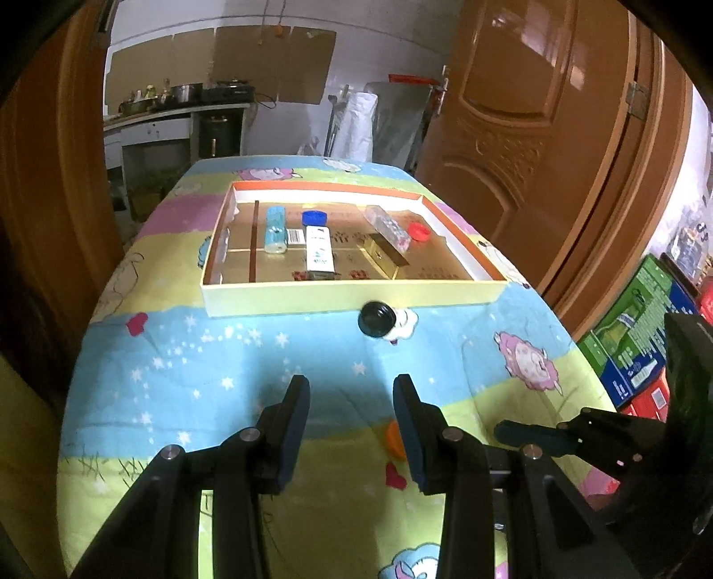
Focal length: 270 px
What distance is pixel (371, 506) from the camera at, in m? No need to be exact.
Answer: 0.12
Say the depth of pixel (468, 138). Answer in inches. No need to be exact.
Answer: 30
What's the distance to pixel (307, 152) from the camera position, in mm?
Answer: 1212
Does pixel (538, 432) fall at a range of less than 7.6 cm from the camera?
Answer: no
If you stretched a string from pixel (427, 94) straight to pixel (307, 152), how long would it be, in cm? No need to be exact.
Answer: 69
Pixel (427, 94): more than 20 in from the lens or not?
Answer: yes
